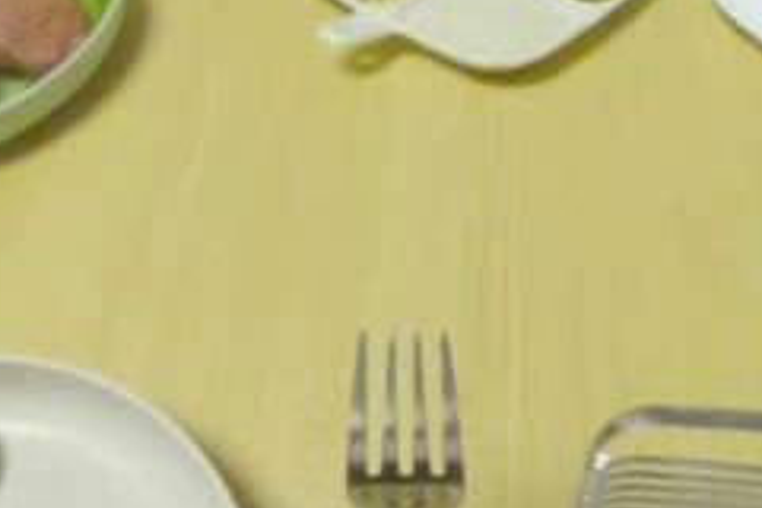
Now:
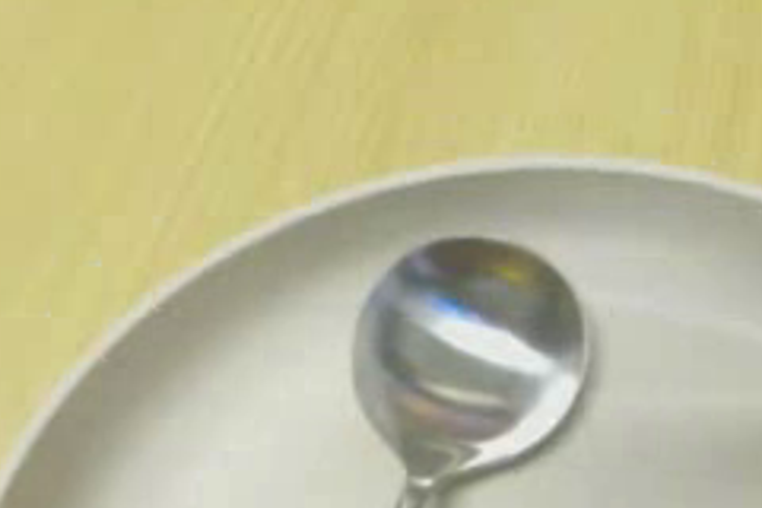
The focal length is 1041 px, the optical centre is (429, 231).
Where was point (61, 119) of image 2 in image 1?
out of view
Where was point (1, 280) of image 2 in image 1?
out of view
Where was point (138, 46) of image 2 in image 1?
out of view
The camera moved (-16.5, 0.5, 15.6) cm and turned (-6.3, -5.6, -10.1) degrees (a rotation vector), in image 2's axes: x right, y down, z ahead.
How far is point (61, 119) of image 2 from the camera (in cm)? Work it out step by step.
Match in image 1: out of view, so can't triangulate
Estimated depth ~ 27.2 cm
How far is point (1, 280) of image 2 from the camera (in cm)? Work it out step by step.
Match in image 1: out of view, so can't triangulate
Estimated depth ~ 24.0 cm
